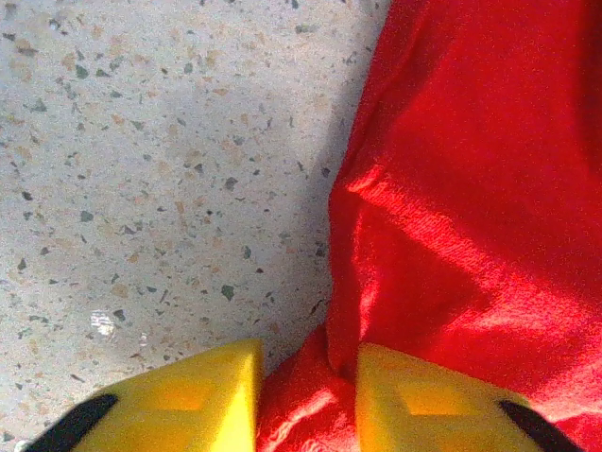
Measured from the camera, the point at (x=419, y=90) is 0.089 metres away.
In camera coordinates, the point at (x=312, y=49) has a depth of 0.087 metres.
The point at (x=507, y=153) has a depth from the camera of 0.097 metres.
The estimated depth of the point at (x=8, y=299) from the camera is 0.088 metres.
